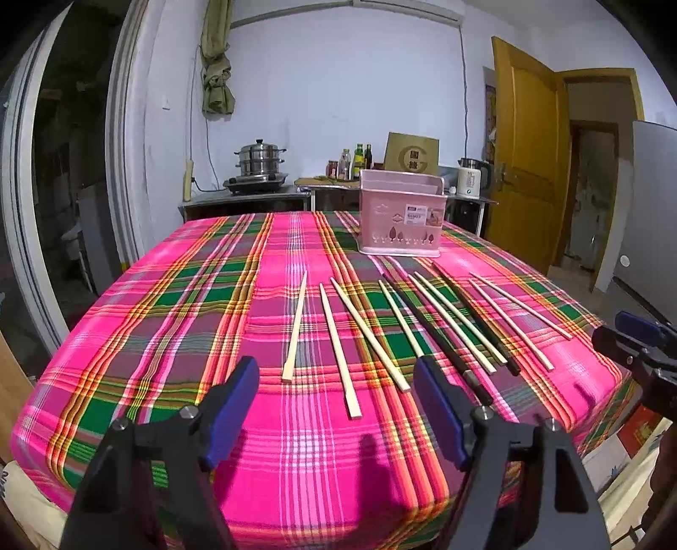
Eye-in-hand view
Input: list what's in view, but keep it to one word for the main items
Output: Sticks
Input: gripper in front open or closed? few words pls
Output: Open, fingers apart
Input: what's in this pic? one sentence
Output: A robot gripper faces a table with a bright plaid cloth, on which pale and dark sticks are laid out near a pink plastic container, with a kitchen counter and an open door behind.
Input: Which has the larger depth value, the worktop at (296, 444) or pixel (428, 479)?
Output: the worktop at (296, 444)
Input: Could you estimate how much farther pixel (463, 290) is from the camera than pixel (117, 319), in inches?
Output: approximately 3.3 in
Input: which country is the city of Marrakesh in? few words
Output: Morocco
